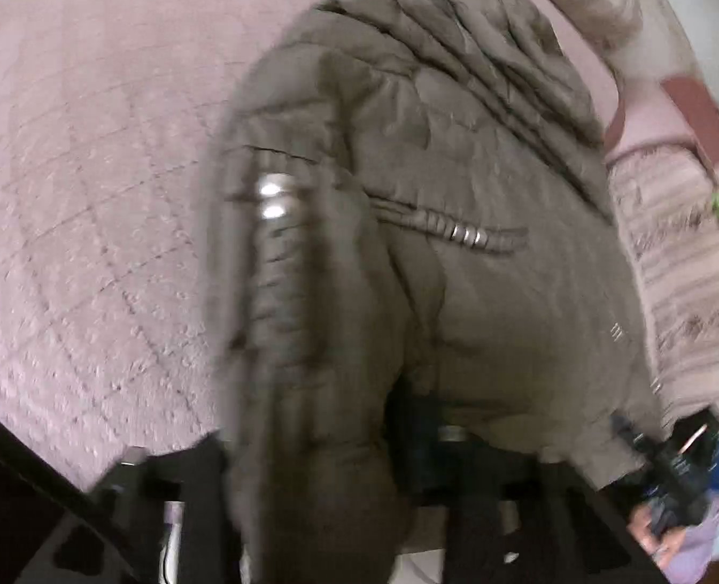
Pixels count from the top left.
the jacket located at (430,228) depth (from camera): 14.8 cm.
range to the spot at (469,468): 6.9 cm.
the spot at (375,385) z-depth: 9.0 cm.
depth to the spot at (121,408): 7.9 cm.
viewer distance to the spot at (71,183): 8.3 cm.
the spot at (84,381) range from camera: 7.5 cm.
